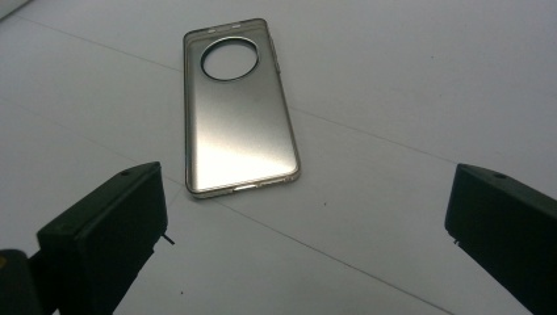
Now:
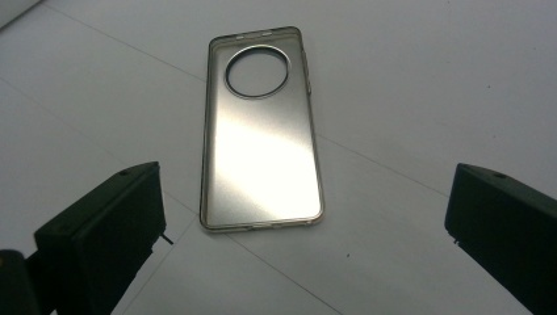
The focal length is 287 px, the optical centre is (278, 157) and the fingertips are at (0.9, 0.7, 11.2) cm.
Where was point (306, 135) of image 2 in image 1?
[278, 108]
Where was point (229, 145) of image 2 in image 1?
[208, 122]
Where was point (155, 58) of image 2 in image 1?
[133, 54]
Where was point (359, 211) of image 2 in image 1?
[331, 166]
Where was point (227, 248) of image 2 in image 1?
[214, 211]
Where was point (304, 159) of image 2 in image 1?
[278, 127]
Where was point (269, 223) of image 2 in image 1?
[251, 182]
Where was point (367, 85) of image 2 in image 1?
[329, 63]
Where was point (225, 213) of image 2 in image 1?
[209, 178]
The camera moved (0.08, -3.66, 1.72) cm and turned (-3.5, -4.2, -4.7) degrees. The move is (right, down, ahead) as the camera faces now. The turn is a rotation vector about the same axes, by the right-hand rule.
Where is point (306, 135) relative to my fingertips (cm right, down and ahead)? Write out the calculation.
Same point in image 1: (278, 108)
Lens distortion: small
With the camera's turn undone = (278, 108) rotated by (3.5, 4.2, 4.7) degrees = (304, 91)
Disparity in y = 91 - 135 = -44 px
Pixels from centre = 91 - 157 = -66 px
Depth = (focal length * move down - pixels from centre * move ahead) / disparity = (287 * (-3.66) - (-66) * 1.72) / (-44) = (-1050.42 - (-113.52)) / (-44) = -936.9 / (-44) = 21.3 cm
Right of the camera = (x - centre x) * depth / focal length = (306 - 278) * 21.3 / 287 = 2.1 cm
Down from the camera = (y - centre y) * depth / focal length = (135 - 157) * 21.3 / 287 = -1.6 cm
Offset = (right, down, depth) - fingertips = (2.1, -1.6, 21.3) - (0.9, 0.7, 11.2) = (1.2, -2.3, 10.1) cm
Is that point where the fingertips would close? no
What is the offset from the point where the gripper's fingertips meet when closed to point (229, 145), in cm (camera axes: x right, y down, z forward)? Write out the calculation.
Same point in image 1: (208, 122)
Lens distortion: small
With the camera's turn undone = (208, 122) rotated by (3.5, 4.2, 4.7) degrees = (233, 100)
Disparity in y = 100 - 145 = -45 px
Pixels from centre = 100 - 157 = -57 px
Depth = (focal length * move down - pixels from centre * move ahead) / disparity = (287 * (-3.66) - (-57) * 1.72) / (-45) = (-1050.42 - (-98.04)) / (-45) = -952.38 / (-45) = 21.2 cm
Right of the camera = (x - centre x) * depth / focal length = (229 - 278) * 21.2 / 287 = -3.6 cm
Down from the camera = (y - centre y) * depth / focal length = (145 - 157) * 21.2 / 287 = -0.9 cm
Offset = (right, down, depth) - fingertips = (-3.6, -0.9, 21.2) - (0.9, 0.7, 11.2) = (-4.5, -1.6, 10.0) cm
Is that point where the fingertips would close? no
